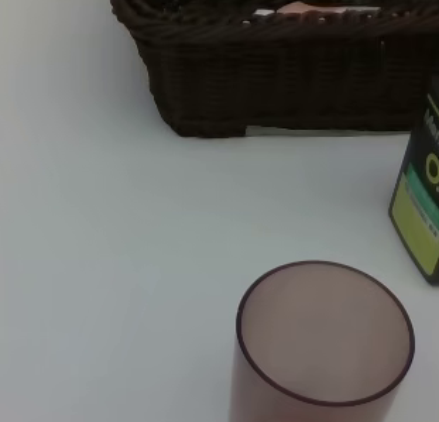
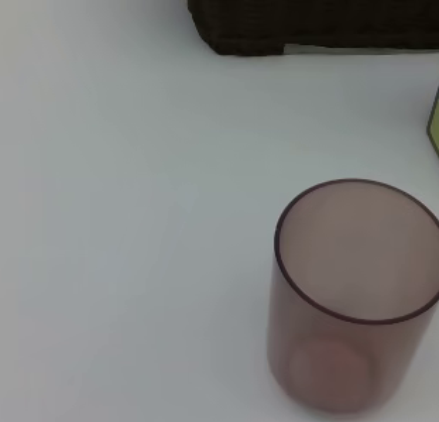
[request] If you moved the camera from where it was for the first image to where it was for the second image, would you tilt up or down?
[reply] down
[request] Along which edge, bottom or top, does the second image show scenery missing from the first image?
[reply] bottom
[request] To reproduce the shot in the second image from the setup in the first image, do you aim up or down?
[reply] down
